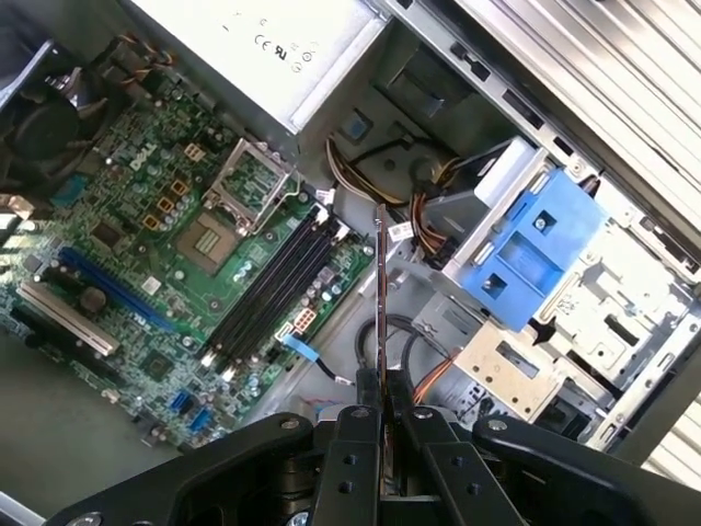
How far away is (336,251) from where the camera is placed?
37.5cm

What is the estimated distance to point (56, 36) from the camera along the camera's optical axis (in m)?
0.240

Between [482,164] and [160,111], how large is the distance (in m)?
0.262

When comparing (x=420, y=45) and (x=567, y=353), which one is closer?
(x=420, y=45)

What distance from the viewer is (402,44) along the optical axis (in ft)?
0.791

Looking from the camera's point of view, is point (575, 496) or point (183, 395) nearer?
point (575, 496)

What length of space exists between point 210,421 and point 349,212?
0.220 meters

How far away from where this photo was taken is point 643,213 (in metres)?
0.239

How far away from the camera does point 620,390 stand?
25.3 centimetres

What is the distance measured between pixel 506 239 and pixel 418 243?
128 mm

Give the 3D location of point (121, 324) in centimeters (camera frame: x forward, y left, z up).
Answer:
(36.4, 19.5, -4.8)

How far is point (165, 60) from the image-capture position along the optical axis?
0.300m

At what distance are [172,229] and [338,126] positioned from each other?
0.166 meters

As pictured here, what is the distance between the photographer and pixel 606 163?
9.12 inches

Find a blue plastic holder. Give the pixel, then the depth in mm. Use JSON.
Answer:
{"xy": [527, 247], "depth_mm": 237}

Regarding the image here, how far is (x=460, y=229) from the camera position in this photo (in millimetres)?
327

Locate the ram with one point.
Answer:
[380,285]

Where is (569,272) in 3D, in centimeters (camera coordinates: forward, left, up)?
(24.5, -12.4, -0.2)

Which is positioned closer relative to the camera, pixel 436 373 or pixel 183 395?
pixel 436 373
